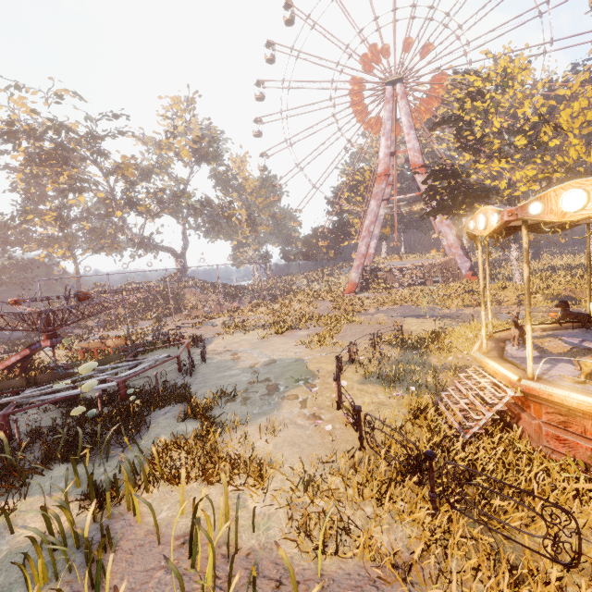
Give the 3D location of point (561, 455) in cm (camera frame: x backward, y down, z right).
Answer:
(-605, 326, 544)

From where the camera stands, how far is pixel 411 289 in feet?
123

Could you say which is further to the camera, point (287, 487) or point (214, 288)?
point (214, 288)

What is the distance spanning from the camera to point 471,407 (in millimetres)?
7375

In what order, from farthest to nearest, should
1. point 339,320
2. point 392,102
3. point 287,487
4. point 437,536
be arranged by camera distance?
point 392,102, point 339,320, point 287,487, point 437,536

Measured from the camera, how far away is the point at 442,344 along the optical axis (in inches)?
521

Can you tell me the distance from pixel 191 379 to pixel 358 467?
29.8 feet

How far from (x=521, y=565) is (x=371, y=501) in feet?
7.09

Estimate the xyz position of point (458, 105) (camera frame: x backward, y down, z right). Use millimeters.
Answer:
(-25156, -16155, 13797)

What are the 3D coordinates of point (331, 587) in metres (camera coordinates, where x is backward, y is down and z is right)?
(-3.95, 3.90, 0.48)

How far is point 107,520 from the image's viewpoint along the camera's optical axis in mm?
5605

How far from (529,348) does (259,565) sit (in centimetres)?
640

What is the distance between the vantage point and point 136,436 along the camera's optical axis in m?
8.86

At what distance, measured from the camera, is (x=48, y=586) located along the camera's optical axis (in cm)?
438

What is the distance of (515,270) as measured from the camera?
86.7 feet

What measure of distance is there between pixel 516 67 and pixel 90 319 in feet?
173

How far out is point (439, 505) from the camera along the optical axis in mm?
5004

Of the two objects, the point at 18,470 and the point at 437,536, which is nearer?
the point at 437,536

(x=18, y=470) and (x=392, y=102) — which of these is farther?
(x=392, y=102)

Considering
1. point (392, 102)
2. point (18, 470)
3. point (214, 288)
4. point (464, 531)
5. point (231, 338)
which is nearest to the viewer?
point (464, 531)

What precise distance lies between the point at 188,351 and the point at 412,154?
35.9m

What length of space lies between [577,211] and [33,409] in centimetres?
1685

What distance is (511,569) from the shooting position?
3869 mm
